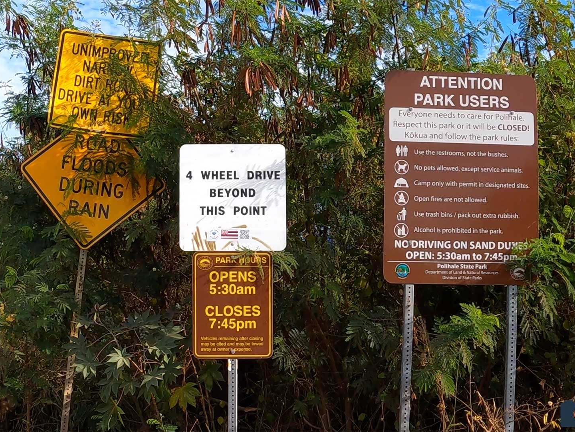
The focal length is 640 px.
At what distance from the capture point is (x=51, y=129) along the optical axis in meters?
5.42

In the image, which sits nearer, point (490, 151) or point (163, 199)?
point (490, 151)

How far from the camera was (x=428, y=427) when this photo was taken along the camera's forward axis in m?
4.87

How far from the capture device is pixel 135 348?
4.60 metres

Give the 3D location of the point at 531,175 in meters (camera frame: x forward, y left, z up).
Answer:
(4.18, -1.56, 0.26)

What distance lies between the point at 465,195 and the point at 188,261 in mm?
1998

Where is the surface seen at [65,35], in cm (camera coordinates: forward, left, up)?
(484, 170, 138)

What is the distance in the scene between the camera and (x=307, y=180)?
15.7 feet

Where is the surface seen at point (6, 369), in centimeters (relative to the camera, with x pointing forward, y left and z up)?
(501, 223, -122)

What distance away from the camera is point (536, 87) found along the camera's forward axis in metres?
4.53

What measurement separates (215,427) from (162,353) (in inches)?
49.2

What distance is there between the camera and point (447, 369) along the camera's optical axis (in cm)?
421

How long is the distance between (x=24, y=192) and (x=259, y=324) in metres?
2.52

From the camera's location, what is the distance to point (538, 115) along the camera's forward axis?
469 cm

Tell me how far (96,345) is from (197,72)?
2.15m

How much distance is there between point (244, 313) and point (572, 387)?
8.49 ft

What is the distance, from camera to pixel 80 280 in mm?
4727

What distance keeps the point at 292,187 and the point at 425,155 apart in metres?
1.04

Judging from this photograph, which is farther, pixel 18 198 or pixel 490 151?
pixel 18 198

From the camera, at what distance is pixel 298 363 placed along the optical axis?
475cm
